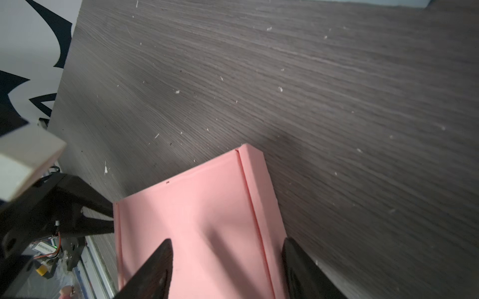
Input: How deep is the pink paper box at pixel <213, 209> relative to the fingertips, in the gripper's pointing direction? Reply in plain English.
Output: Along the gripper's pointing direction, the pink paper box at pixel <213, 209> lies ahead of the fingertips by 0.02 meters.
